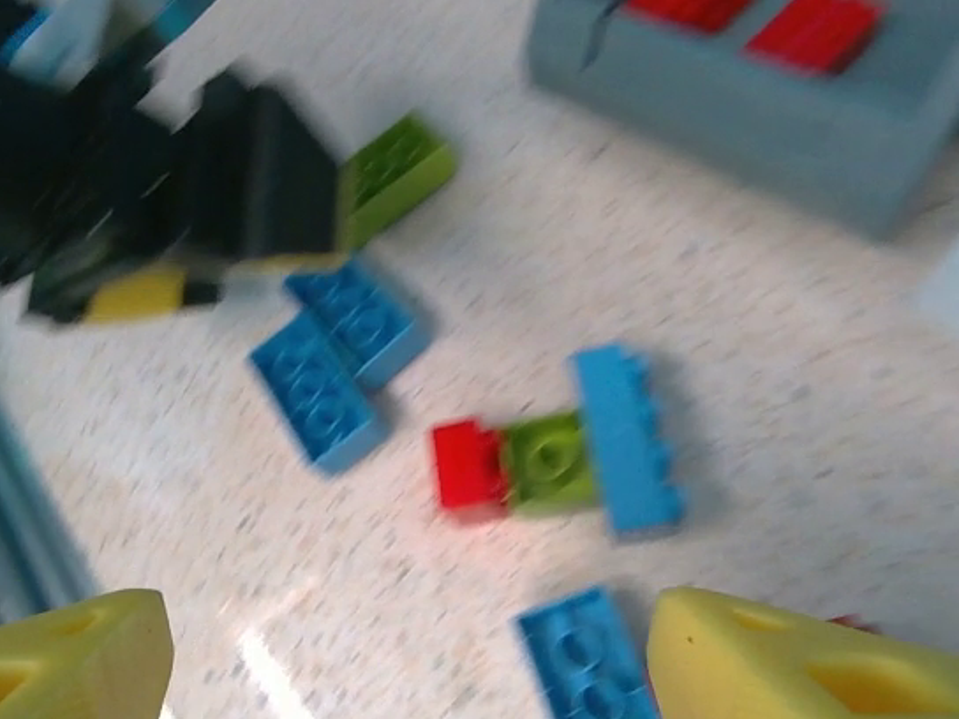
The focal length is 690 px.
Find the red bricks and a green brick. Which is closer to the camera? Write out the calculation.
Red bricks: pixel (810, 25), depth ~ 27.3 cm
Green brick: pixel (395, 175), depth ~ 32.0 cm
Compare the depths: 27.3 < 32.0
Closer: red bricks
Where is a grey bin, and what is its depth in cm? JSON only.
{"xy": [713, 87], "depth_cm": 24.0}
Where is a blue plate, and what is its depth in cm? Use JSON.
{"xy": [589, 668], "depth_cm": 21.0}
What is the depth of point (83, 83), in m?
0.20
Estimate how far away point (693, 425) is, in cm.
25.0
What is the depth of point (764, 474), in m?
0.24
